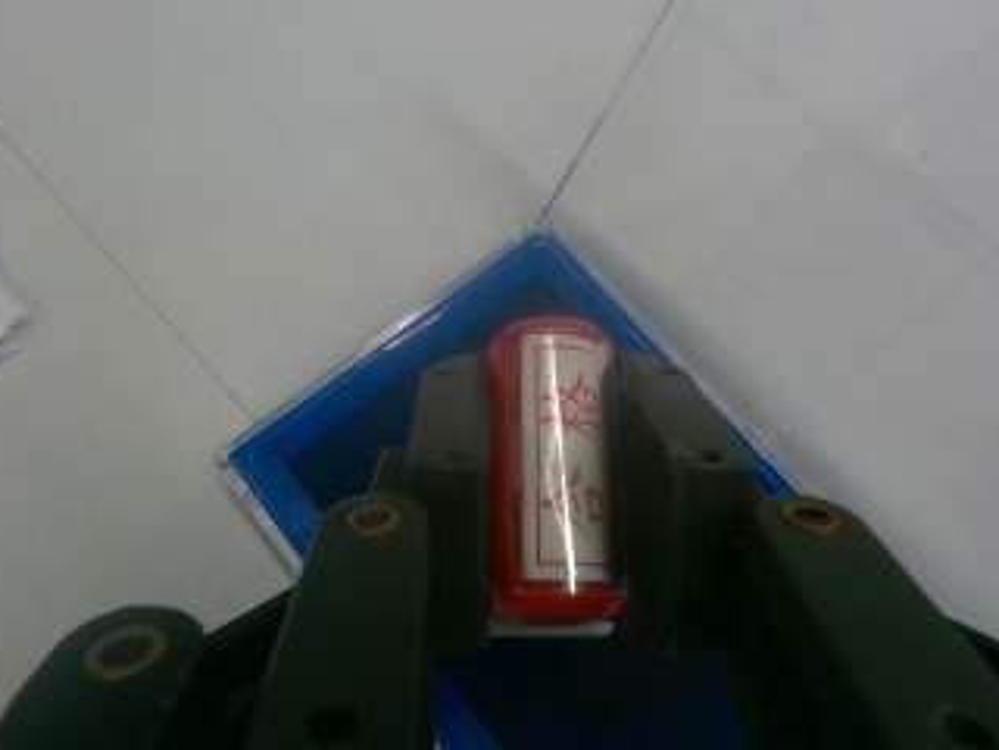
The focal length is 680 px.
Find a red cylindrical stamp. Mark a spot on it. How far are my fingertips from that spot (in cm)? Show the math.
Where the fingertips would meet: pixel (542, 413), depth ≈ 11.2 cm
Red cylindrical stamp: pixel (551, 354), depth ≈ 9.2 cm
Ahead = object depth − fingertip depth = 9.2 − 11.2 = -2.0 cm
Right of the fingertips ≈ 0.0 cm
Down from the fingertips ≈ -0.9 cm
Distance = √(ahead² + right² + down²) = √((-2.0)² + 0.0² + (-0.9)²) = 2.2 cm
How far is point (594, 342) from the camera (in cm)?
9.5
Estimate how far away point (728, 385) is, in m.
0.161
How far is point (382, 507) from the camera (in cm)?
7.2
